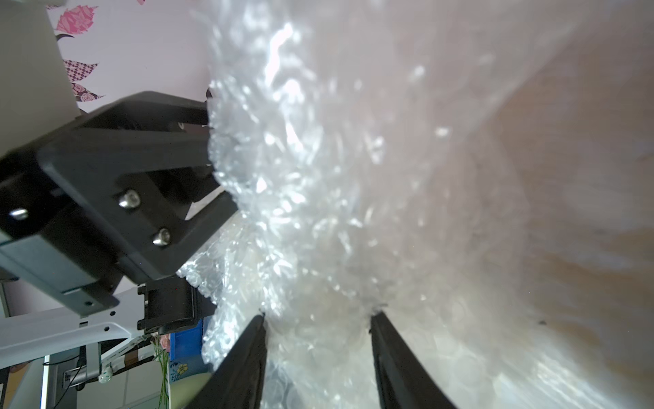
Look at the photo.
Please report the distance between the lens and the spot at pixel (181, 135).
~9.8 centimeters
Please report the distance between the lens and the spot at pixel (378, 304).
~9.6 centimeters
Please report the distance between the lens and the spot at pixel (64, 287).
~9.9 centimeters
